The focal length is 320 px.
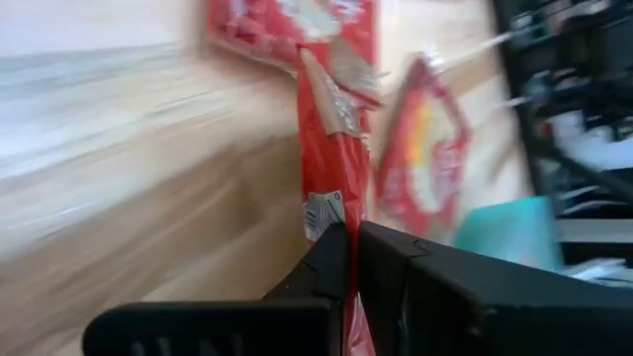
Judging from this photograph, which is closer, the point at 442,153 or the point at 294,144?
the point at 294,144

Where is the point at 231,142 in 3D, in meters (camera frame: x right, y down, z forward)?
(-0.041, -0.018, 0.148)

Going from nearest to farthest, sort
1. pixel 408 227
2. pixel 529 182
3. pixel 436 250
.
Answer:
pixel 436 250
pixel 408 227
pixel 529 182

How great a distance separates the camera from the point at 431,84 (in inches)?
11.90

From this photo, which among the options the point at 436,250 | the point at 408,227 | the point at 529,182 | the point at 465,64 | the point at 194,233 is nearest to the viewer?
the point at 436,250

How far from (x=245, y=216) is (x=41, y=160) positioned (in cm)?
7.7

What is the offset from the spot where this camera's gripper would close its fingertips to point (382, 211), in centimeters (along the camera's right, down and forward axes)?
(3.2, 0.1, 10.8)

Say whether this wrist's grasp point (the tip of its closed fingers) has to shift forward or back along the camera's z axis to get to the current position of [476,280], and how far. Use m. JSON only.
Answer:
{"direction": "back", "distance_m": 0.056}

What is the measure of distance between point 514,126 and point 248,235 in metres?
0.59

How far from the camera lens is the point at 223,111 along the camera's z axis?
14.7 cm

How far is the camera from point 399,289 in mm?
64

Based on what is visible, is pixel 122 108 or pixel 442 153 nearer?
pixel 122 108

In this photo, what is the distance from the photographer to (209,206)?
137 mm

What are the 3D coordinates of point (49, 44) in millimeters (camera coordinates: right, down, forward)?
(-87, -44, 102)

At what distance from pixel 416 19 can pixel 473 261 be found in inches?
12.37

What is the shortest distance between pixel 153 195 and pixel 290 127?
0.265ft

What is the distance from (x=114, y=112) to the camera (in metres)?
0.11

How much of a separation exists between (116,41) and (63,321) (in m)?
0.10

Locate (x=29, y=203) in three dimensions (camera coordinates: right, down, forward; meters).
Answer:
(-0.087, 0.007, 0.095)

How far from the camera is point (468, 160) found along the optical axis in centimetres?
39.5

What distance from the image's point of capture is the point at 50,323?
96 millimetres

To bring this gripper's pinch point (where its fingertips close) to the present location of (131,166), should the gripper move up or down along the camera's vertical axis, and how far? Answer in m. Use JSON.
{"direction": "up", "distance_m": 0.024}

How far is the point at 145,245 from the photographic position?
11.8 centimetres

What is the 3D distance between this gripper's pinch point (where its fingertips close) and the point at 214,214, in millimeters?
63

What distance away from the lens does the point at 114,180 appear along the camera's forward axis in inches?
4.40

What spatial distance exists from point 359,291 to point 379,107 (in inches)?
7.22

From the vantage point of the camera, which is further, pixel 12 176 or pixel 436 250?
pixel 12 176
